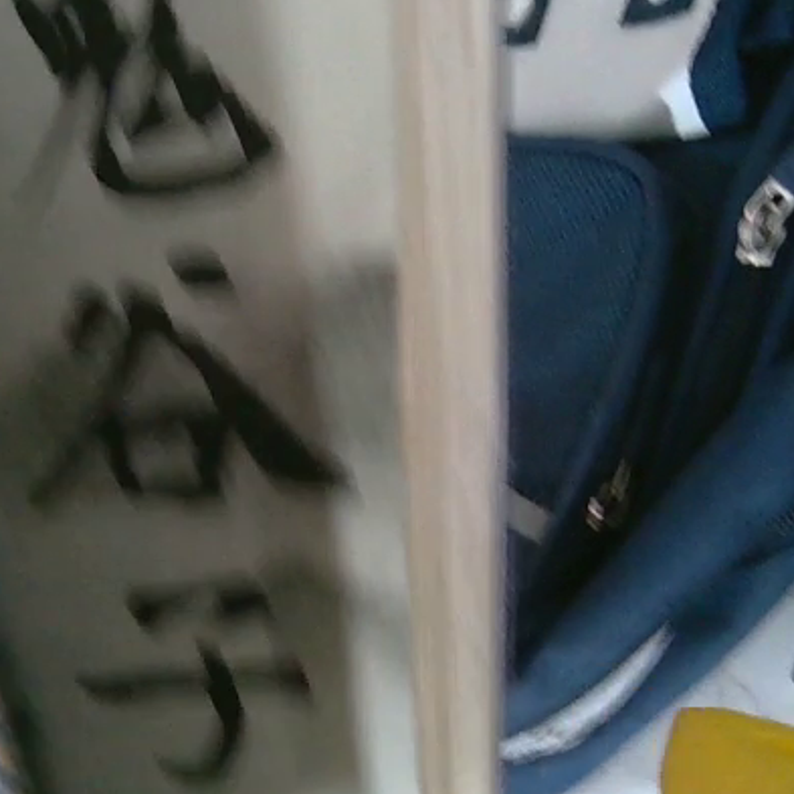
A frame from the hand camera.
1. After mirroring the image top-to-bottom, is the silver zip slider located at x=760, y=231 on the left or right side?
right
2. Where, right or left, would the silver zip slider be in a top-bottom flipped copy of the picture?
right
